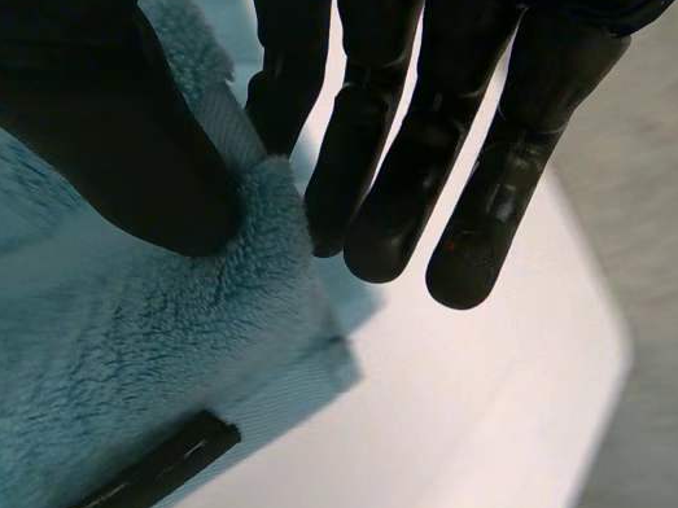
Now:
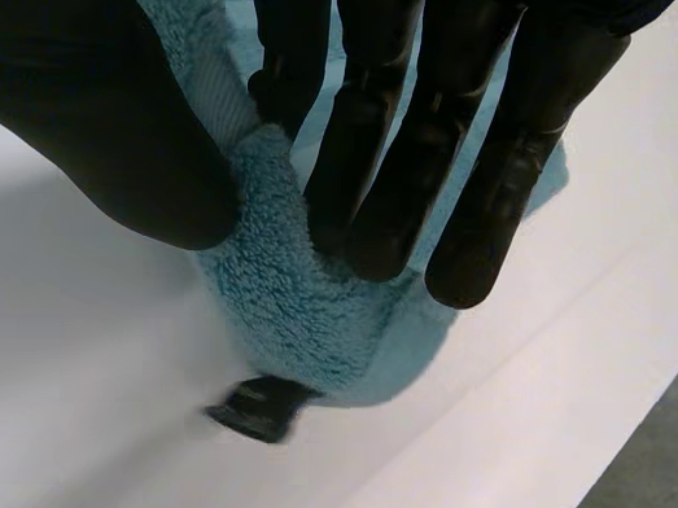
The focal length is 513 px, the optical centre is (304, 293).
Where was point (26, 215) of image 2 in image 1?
out of view
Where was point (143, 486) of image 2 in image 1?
out of view
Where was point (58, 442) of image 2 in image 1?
out of view
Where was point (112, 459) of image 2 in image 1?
out of view
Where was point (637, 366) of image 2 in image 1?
[536, 496]
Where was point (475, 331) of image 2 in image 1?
out of view
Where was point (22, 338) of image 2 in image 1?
out of view
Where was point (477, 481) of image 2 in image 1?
out of view
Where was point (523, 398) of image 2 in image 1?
out of view
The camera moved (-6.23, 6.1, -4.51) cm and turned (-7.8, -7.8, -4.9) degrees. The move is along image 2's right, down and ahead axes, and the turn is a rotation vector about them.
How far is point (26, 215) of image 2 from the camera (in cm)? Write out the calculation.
Match in image 1: out of view, so can't triangulate
Depth: about 19.8 cm
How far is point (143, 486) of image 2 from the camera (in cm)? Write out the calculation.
Match in image 1: out of view, so can't triangulate
Depth: about 21.8 cm
